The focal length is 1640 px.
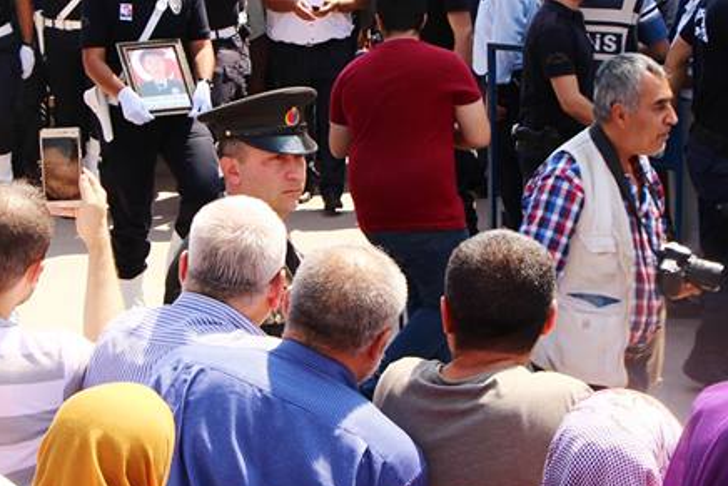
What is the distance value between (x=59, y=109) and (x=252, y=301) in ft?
16.6

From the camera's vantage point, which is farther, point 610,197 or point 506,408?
point 610,197

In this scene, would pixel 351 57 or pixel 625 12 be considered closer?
pixel 625 12

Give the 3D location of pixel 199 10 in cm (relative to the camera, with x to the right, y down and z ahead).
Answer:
(-73, -103, 720)

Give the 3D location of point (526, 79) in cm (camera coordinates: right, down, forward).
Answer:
(66, -67, 669)

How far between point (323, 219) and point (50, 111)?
1778 mm

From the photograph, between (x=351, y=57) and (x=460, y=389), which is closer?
(x=460, y=389)

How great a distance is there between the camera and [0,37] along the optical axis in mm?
8331

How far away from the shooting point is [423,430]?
3522 mm

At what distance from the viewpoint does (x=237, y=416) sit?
3365 mm

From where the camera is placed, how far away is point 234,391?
3.39 meters

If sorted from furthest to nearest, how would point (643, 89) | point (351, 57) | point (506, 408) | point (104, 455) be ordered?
point (351, 57), point (643, 89), point (506, 408), point (104, 455)

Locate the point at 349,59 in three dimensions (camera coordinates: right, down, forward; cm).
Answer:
(-8, -99, 881)

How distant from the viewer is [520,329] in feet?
11.9

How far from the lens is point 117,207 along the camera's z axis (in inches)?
276

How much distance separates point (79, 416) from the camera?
2.79 meters

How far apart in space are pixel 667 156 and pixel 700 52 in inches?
41.2

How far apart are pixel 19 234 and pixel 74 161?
126 cm

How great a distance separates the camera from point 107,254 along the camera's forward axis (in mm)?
4590

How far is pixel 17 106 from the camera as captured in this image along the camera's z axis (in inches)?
339

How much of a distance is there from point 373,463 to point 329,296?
382 mm

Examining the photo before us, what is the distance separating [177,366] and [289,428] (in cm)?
32

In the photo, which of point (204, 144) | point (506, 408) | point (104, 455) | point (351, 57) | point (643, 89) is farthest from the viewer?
point (351, 57)
